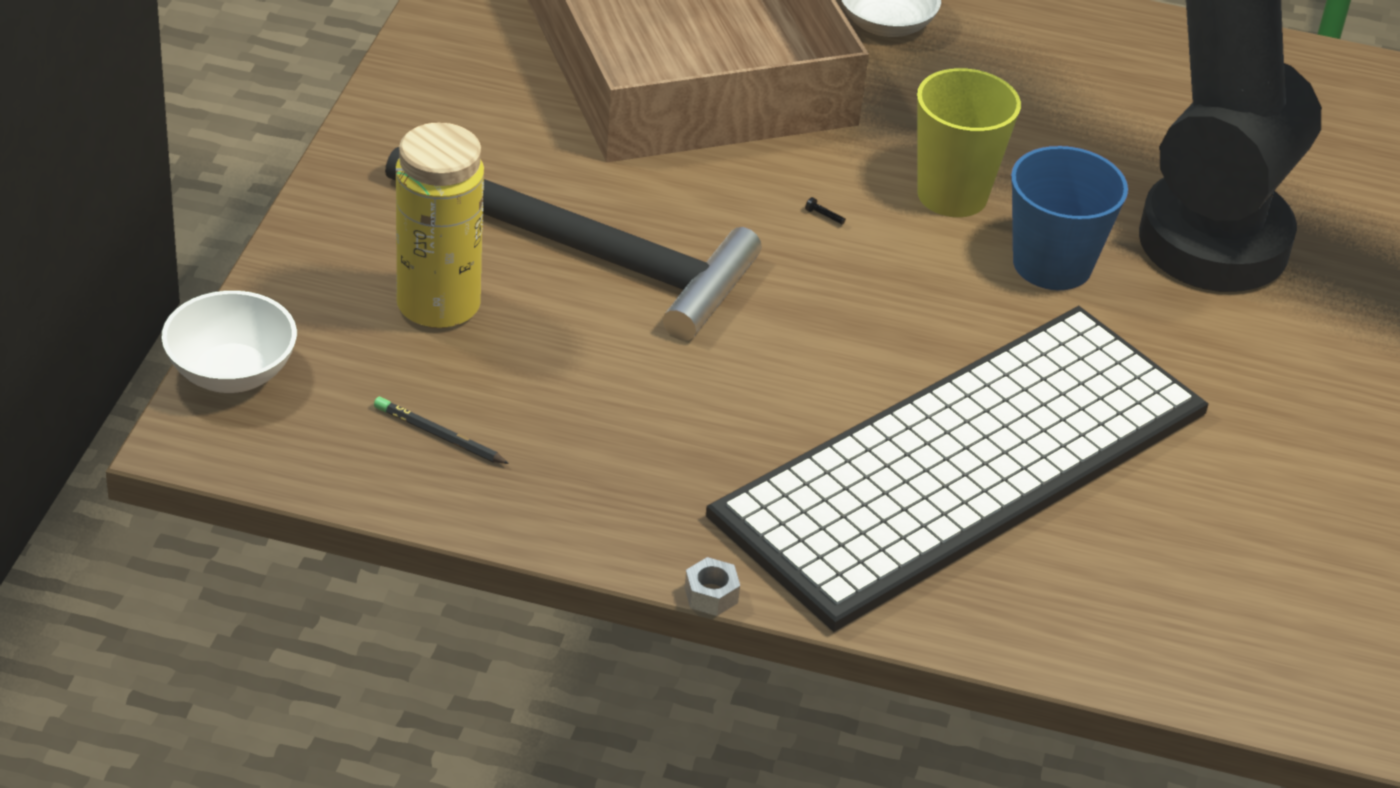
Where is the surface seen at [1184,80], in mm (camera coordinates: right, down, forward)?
(400, -259, 2249)

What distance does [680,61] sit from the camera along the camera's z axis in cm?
221.2

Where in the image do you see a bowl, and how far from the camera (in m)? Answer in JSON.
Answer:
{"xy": [229, 340], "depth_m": 1.923}

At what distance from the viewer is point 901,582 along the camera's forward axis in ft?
5.862

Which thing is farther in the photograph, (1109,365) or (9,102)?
(9,102)

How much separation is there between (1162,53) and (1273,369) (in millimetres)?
392

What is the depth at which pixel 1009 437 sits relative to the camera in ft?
6.201

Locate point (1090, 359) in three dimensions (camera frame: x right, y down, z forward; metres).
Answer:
(0.280, -0.025, 1.957)

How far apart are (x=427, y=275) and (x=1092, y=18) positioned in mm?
694

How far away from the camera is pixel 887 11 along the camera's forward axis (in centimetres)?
228.5

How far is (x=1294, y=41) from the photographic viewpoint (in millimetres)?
2303

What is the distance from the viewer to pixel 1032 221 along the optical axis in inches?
78.52

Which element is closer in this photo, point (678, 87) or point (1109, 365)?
point (1109, 365)

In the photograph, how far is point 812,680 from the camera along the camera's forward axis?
2562 millimetres

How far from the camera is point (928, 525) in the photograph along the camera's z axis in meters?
1.821

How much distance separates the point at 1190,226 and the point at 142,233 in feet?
3.779

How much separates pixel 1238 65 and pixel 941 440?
13.82 inches

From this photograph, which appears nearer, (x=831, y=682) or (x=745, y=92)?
(x=745, y=92)
